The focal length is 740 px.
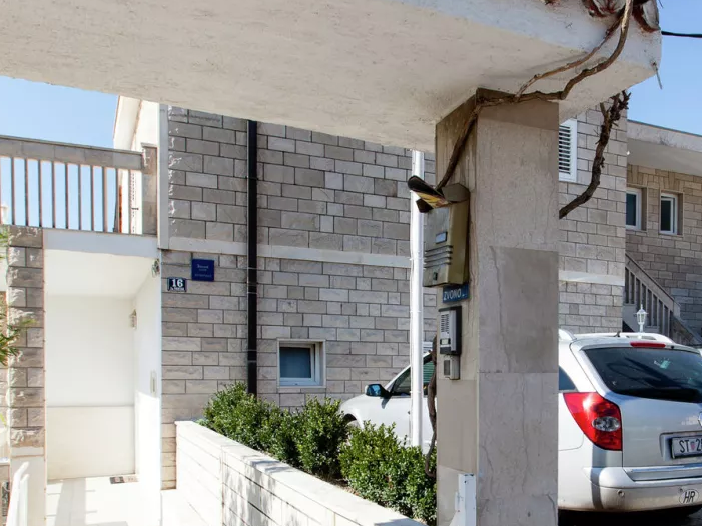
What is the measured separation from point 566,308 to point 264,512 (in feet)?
25.3

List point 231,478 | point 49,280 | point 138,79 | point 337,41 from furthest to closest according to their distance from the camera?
point 49,280
point 231,478
point 138,79
point 337,41

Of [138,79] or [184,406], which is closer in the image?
[138,79]

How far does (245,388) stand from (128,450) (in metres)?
4.87

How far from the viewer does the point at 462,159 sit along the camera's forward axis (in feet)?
10.4

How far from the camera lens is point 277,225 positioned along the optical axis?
1034 centimetres

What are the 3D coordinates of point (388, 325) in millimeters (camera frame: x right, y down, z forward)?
(572, 923, 10705)

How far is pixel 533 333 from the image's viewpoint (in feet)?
9.71

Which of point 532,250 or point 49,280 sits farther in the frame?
point 49,280

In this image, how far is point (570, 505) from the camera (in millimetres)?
4831

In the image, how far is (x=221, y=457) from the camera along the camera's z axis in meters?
6.89

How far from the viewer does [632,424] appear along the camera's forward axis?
477 centimetres

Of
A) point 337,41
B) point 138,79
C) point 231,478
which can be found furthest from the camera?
point 231,478

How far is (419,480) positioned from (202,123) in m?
7.09

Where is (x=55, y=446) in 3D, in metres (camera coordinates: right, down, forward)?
(-4.82, 3.13, 13.05)

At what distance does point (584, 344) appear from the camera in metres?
5.30

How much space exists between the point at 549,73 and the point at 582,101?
0.38 meters

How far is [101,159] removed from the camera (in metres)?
10.4

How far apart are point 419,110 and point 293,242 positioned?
277 inches

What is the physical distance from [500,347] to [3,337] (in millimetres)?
7488

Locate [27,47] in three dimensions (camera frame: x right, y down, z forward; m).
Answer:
(-1.15, -0.77, 3.11)

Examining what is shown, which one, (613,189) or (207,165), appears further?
(613,189)

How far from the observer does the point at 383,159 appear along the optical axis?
36.1ft
